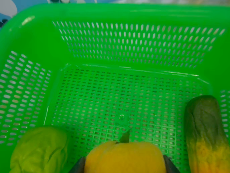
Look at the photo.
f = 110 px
In its own frame, the gripper should go toward the basket @ <125, 43> by 0.9 cm right and 7.9 cm up.
The estimated depth of the basket @ <125, 43> from the camera is 18.3 cm.
